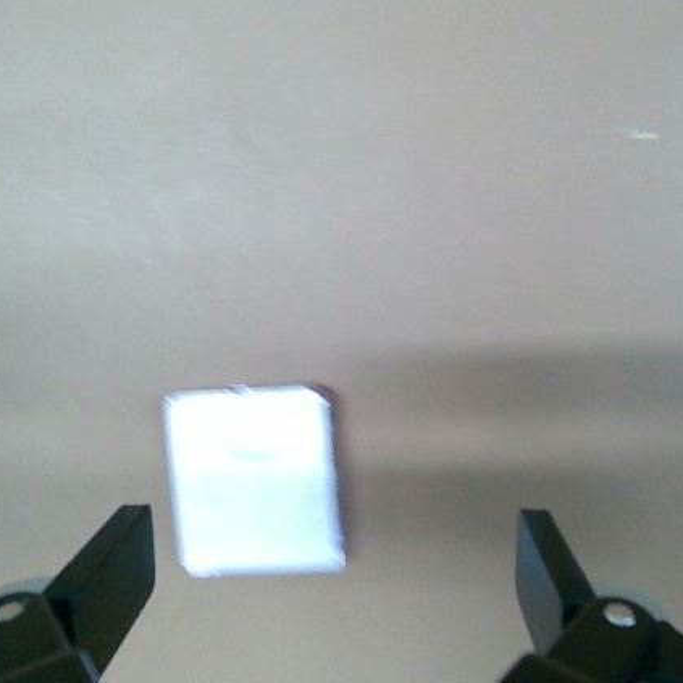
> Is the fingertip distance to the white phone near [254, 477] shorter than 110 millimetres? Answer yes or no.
no
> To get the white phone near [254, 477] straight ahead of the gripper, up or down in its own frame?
down
